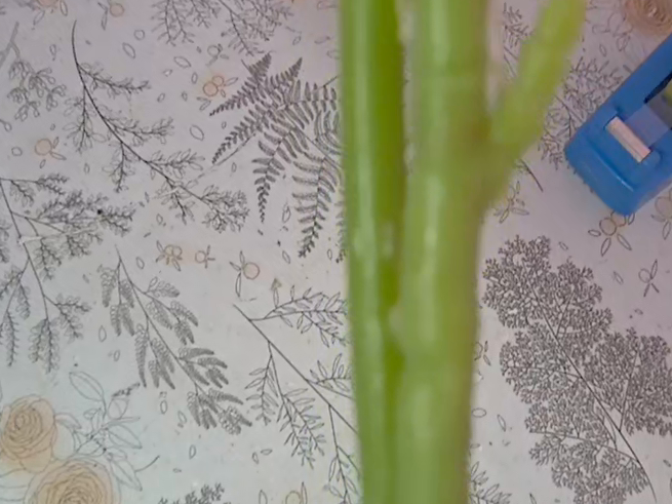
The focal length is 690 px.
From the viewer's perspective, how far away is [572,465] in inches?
13.32

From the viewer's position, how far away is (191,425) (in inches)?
14.02

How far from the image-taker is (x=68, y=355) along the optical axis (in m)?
0.370

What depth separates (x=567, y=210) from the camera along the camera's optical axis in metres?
0.377

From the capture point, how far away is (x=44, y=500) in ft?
1.151

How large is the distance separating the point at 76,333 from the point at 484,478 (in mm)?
215

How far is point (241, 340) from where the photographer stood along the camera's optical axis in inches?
14.44

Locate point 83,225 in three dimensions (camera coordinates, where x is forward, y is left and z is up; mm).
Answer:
(390, 131, 15)

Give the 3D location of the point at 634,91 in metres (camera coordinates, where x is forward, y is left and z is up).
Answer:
(0.360, -0.167, 0.083)

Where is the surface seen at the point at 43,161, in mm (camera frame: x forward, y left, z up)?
(402, 157, 48)

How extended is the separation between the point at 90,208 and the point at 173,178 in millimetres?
45

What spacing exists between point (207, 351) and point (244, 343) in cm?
1.8

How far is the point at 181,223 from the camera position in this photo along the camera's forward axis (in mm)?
387

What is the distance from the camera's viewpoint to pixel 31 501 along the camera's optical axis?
0.351 m

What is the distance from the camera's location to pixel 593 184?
0.373m

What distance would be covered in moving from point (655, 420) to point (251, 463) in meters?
0.202
